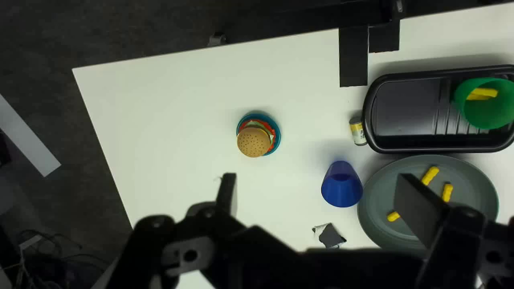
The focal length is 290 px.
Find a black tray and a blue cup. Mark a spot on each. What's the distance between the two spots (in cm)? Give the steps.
Black tray: pixel (415, 123), depth ≈ 56.0 cm
Blue cup: pixel (341, 186), depth ≈ 56.6 cm
Offset in the image plane ≈ 18.3 cm
Depth offset = 56.6 - 56.0 = 0.6 cm
Straight-line distance = sqrt(offset in the image plane^2 + depth offset^2) = sqrt(18.3^2 + 0.6^2) = 18.3 cm
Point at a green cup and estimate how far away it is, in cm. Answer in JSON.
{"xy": [488, 113], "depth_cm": 48.2}
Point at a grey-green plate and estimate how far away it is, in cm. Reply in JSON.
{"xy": [391, 235], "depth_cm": 66.3}
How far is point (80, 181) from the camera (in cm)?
206.0
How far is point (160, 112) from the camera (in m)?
0.694
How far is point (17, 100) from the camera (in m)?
1.897
